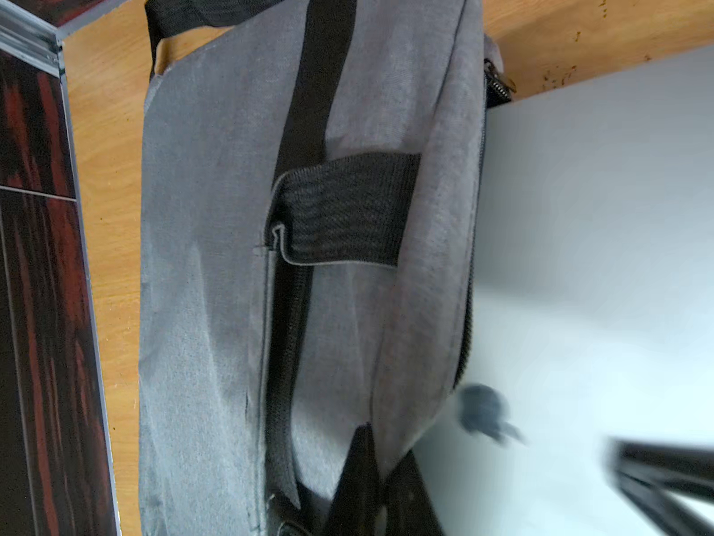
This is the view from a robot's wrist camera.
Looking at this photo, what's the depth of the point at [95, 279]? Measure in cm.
38.6 cm

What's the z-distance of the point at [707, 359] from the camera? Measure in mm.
94 mm

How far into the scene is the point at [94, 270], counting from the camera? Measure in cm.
38.7 cm

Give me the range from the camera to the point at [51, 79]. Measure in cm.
41.4 cm

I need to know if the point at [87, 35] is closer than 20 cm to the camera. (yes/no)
no

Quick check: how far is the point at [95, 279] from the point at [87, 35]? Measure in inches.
11.1 in

